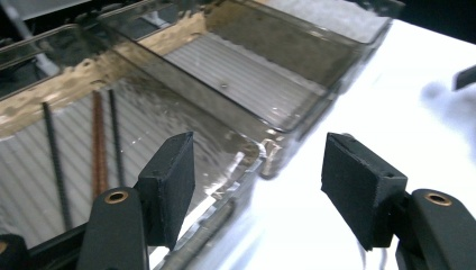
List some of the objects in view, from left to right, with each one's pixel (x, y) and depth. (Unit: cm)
black rod: [51, 135]; 25.7 cm
clear plastic bin: [61, 68]; 27.8 cm
brown rod: [99, 152]; 24.6 cm
black rod: [117, 146]; 25.4 cm
clear plastic bin: [269, 74]; 34.5 cm

